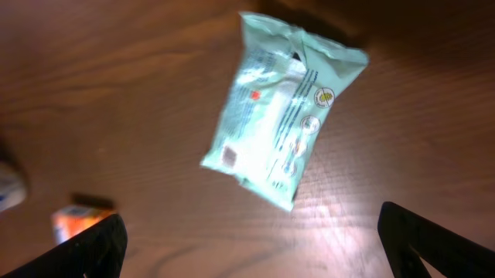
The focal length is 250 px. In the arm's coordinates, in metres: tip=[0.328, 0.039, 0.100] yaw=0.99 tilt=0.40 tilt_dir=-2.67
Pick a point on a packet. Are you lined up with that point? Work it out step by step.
Packet: pixel (298, 69)
Spot straight below the gripper: (288, 160)
Gap right in the image ≈ 0.003 m
Gap up in the image ≈ 0.062 m
Image right, in the arm's axes = (cos(yaw), sin(yaw)) = (cos(0.99), sin(0.99)) = (0.549, 0.836)
Image up, in the arm's axes = (-sin(yaw), cos(yaw)) = (-0.836, 0.549)
Move = gap right × image right + gap up × image up = 0.003 × (0.549, 0.836) + 0.062 × (-0.836, 0.549) = (-0.050, 0.037) m
New position = tip + move = (0.328, 0.039) + (-0.050, 0.037) = (0.278, 0.076) m
Distance to move = √((-0.050)² + 0.037²) = 0.062 m
Lined up (within 0.02 m)? 0.062 ≥ 0.02, so no
